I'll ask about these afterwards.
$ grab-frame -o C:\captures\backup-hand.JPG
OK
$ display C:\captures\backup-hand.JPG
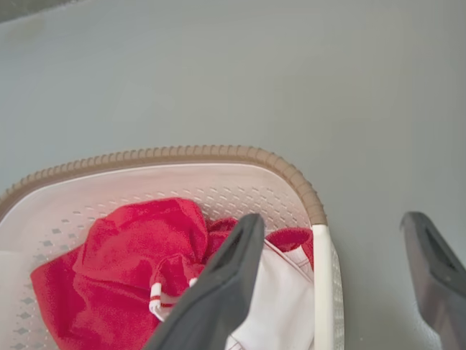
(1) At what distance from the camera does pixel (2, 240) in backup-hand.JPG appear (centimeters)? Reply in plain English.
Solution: It's about 31 centimeters away.
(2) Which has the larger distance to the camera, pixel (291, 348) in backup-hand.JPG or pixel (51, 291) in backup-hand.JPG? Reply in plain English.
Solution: Pixel (51, 291) in backup-hand.JPG is more distant.
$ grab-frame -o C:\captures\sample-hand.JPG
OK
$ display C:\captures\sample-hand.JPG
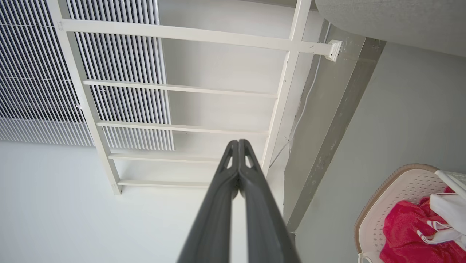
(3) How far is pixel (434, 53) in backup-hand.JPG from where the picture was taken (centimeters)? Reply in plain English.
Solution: Estimated at 30 centimeters.
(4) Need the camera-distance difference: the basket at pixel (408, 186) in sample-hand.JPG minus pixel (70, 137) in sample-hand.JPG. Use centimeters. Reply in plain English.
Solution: I'd say -69 centimeters.
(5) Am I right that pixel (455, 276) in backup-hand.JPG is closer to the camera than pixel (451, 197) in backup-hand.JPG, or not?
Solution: Yes
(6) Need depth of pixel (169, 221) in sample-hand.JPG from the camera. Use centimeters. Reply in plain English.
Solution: About 100 centimeters from the camera.
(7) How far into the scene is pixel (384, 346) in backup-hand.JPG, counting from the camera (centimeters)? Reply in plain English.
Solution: Depth: 26 centimeters.
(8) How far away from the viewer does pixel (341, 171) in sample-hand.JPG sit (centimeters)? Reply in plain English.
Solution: 69 centimeters or so.
